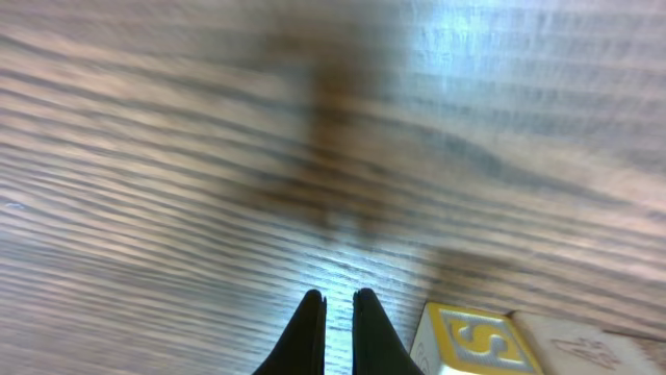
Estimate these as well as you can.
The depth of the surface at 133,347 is 131 millimetres.
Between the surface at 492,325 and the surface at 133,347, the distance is 133 millimetres.
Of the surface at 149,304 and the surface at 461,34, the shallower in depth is the surface at 461,34.
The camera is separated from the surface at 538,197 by 103 millimetres.
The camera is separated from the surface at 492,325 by 109 millimetres.
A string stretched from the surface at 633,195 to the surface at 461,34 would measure 71 millimetres.
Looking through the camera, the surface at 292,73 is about 98 millimetres away.
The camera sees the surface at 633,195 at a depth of 101 millimetres.
